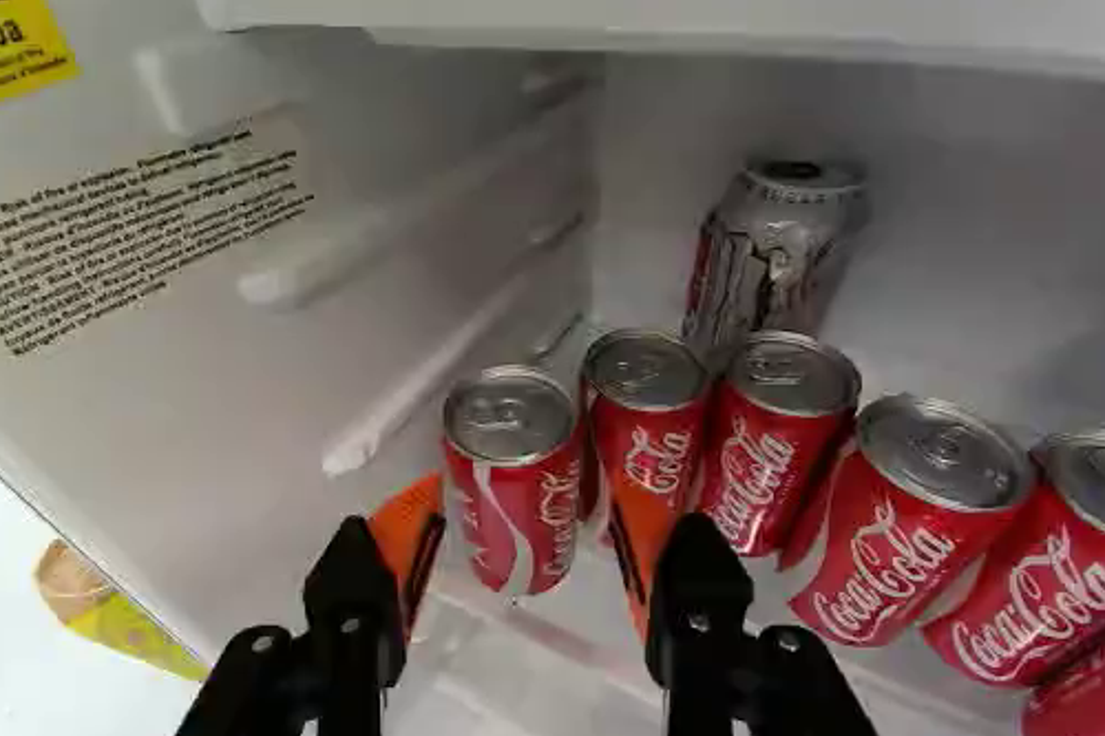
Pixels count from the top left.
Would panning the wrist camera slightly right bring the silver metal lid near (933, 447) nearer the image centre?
yes

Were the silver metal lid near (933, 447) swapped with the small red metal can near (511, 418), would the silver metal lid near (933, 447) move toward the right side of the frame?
no

